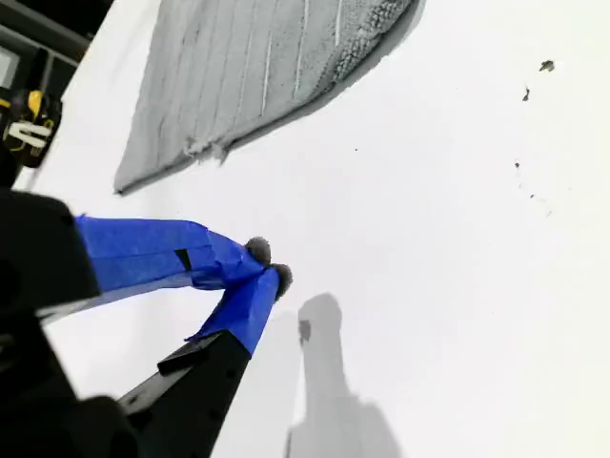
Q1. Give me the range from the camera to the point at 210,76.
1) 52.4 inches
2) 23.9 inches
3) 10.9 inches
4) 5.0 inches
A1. 3) 10.9 inches

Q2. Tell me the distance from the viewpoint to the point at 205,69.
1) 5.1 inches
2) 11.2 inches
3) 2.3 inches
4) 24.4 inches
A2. 2) 11.2 inches

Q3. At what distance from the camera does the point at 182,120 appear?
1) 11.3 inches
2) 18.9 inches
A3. 1) 11.3 inches

